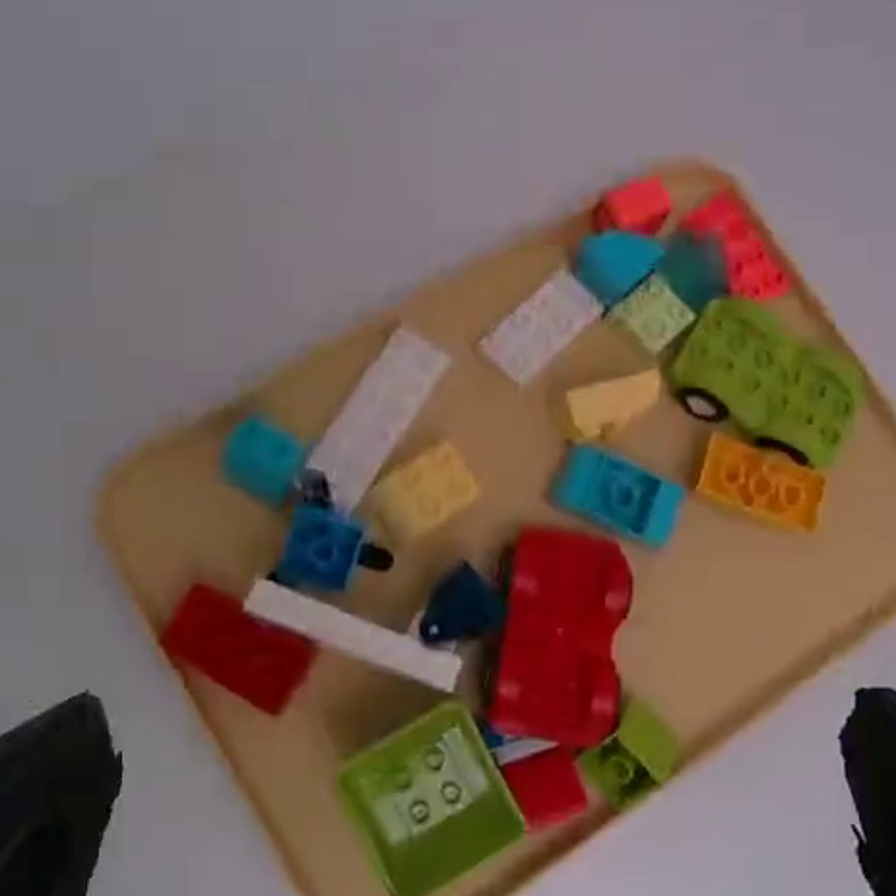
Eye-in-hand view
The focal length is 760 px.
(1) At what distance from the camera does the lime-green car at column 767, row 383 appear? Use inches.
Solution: Around 15.2 inches
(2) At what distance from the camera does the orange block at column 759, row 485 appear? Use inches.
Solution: Around 14.9 inches
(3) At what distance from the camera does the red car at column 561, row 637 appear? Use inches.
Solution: Around 13.7 inches
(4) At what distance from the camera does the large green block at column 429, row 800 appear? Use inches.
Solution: Around 13.2 inches
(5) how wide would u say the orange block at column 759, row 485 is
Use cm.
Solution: Around 3.5 centimetres
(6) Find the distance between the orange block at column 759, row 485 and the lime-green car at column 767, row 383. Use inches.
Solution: Around 2.1 inches
